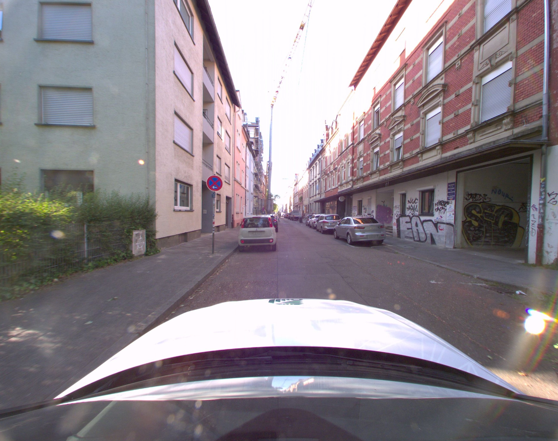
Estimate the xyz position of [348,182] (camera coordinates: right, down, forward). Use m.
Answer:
(7.00, -3.83, 22.35)

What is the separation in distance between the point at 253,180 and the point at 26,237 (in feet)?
111

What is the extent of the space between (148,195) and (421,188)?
41.1 feet

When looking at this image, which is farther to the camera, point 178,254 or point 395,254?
point 395,254

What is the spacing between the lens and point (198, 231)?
1162 cm

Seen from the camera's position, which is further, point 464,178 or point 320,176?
point 320,176

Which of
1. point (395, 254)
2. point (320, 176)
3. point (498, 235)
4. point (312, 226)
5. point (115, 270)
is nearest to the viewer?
point (115, 270)

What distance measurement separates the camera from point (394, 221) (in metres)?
13.7

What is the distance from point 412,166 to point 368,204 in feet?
19.3

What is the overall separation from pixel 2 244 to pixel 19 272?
55 centimetres

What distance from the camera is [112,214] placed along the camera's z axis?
5601mm

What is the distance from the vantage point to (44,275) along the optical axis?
3.97 metres

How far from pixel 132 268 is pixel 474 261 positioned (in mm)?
10263

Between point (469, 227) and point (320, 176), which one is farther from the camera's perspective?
point (320, 176)

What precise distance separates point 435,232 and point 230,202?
1630 centimetres

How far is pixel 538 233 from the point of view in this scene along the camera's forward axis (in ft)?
20.0

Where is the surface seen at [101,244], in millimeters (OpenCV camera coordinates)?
(-4612, 628, 5313)

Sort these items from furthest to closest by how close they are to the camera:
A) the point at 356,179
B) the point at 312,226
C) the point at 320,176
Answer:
1. the point at 320,176
2. the point at 312,226
3. the point at 356,179

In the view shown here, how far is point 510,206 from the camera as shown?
9129 millimetres

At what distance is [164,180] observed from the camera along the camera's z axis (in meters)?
7.84

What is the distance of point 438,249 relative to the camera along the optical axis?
9213 mm

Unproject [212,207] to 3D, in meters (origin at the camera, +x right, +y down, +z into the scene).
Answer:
(-4.78, -0.80, 14.26)

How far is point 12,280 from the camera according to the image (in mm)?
3491
